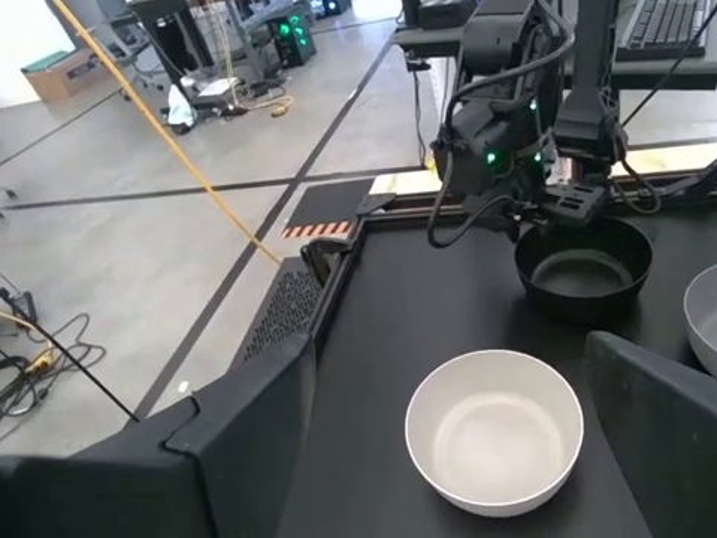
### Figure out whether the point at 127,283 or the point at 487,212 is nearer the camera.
The point at 487,212

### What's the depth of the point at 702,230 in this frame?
0.60 m

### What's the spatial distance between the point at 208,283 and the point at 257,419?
2.51 m

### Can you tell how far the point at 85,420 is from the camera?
1.97 m

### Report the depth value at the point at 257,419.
0.08 m

